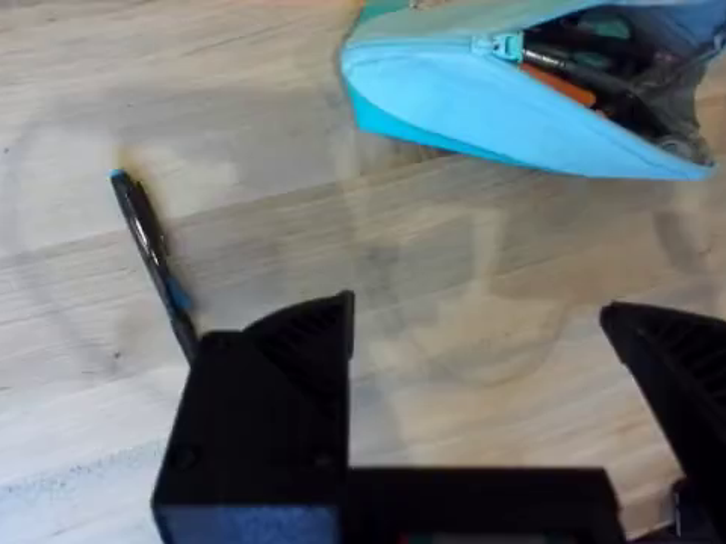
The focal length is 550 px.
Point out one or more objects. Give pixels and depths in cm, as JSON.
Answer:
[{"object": "bag", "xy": [511, 97], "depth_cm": 29.8}, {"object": "pen", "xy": [152, 262], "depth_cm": 33.1}]

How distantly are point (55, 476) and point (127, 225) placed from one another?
0.548 ft

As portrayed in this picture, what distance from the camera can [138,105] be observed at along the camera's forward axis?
325mm

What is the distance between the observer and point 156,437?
0.358 meters

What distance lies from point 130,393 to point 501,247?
27.1 cm

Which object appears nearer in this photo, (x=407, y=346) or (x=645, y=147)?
(x=645, y=147)

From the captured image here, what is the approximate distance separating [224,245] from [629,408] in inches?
13.75

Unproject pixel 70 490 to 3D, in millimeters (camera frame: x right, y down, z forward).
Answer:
(-187, 140, 349)

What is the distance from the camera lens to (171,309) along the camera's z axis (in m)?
0.339

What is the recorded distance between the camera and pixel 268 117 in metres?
0.346

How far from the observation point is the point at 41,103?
313 mm

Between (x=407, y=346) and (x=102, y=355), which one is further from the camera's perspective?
(x=407, y=346)

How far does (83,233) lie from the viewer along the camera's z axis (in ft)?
1.077

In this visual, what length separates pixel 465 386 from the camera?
1.349ft

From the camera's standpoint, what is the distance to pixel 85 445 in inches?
13.66

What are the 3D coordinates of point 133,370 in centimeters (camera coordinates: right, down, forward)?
(-14.6, 6.3, 34.8)

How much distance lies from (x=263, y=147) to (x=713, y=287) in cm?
37.7

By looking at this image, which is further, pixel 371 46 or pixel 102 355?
pixel 102 355
